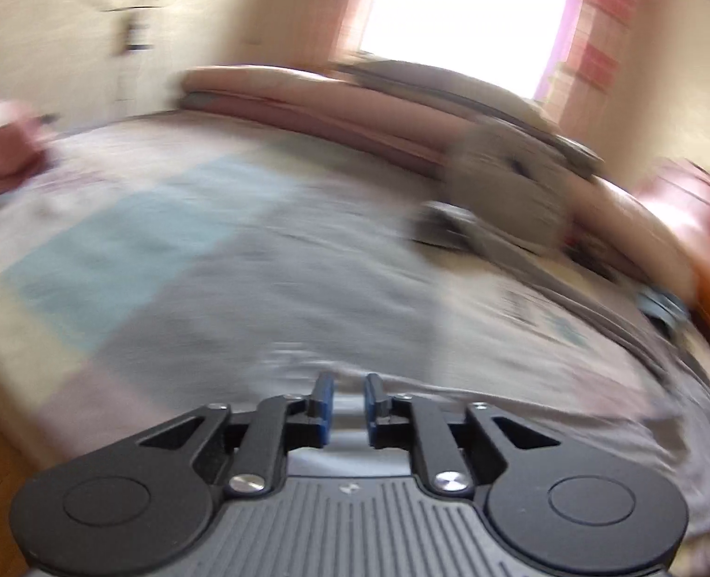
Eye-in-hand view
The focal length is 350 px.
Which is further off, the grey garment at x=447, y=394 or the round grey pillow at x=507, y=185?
the round grey pillow

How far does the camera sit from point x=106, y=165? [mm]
436 mm

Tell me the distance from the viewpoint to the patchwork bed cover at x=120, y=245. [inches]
11.4 in

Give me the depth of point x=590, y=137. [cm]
197.2 cm

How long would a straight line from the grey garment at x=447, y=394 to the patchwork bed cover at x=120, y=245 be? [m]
0.335 m

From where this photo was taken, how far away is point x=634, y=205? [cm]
85.1 cm

